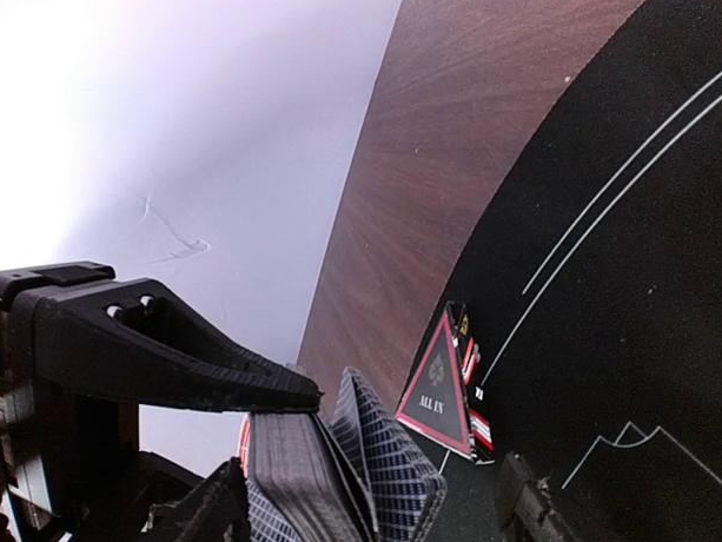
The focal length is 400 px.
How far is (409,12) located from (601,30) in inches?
10.19

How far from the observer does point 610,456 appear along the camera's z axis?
0.289 ft

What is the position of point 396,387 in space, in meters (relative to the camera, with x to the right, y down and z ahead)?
(0.020, 0.066, 0.220)

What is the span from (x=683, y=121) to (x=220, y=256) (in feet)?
1.466

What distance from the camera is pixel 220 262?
1.476 ft

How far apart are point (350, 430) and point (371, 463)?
0.016 meters

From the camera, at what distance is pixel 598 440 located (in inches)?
3.68

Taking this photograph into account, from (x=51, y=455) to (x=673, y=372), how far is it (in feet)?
0.556

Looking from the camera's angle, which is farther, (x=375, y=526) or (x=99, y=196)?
(x=99, y=196)

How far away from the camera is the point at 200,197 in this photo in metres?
0.421

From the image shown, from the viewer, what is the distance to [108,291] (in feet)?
0.345

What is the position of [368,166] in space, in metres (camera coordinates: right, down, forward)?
(0.006, -0.091, 0.343)

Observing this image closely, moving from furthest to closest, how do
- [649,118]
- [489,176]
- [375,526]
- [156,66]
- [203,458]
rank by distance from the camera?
[203,458]
[156,66]
[489,176]
[649,118]
[375,526]

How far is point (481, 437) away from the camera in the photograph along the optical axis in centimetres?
13.6

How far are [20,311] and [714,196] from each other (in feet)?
0.591

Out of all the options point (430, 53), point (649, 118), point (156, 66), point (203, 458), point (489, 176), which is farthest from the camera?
point (203, 458)

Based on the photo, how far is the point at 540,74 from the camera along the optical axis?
0.148 m

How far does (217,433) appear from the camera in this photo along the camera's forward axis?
540 mm

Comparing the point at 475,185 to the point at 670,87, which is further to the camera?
the point at 475,185

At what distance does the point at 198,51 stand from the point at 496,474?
45.5 cm

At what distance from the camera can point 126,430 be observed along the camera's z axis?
5.12 inches

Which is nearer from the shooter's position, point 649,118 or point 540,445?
point 649,118

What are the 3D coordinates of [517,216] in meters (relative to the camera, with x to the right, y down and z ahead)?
(0.062, -0.022, 0.149)
